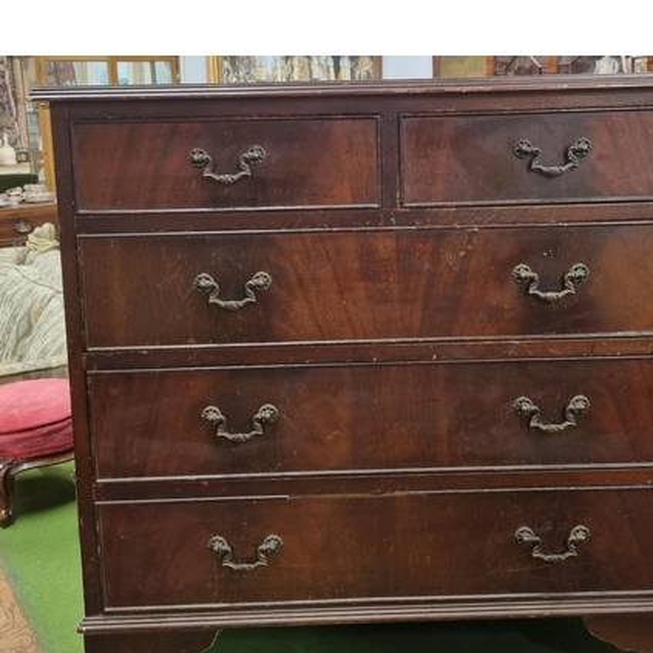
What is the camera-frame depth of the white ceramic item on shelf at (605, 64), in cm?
327.4
